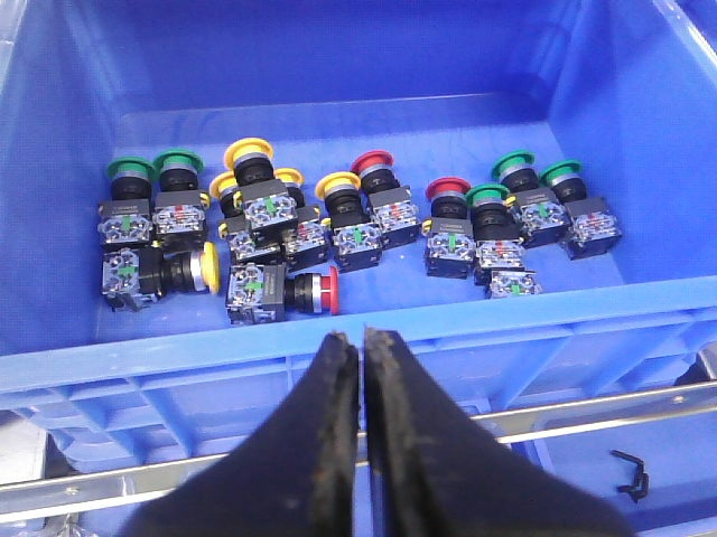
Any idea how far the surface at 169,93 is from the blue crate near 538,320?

Measured in 3D, the distance from the surface at 169,93 to the blue crate near 538,320 is 38.5 cm.

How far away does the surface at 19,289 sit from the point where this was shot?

The distance from the camera to the surface at 19,289 is 28.2 cm.

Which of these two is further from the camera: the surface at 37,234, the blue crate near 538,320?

Between the surface at 37,234 and the blue crate near 538,320, the greater distance from the camera belongs to the surface at 37,234.

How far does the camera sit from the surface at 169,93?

The surface at 169,93 is at a depth of 48.6 cm.

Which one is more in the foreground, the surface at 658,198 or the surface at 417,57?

Between the surface at 417,57 and the surface at 658,198, the nearer to the camera turns out to be the surface at 658,198.

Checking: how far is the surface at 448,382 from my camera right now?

The camera sees the surface at 448,382 at a depth of 32.0 cm.

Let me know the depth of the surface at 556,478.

The estimated depth of the surface at 556,478 from the camera is 6.1 cm.

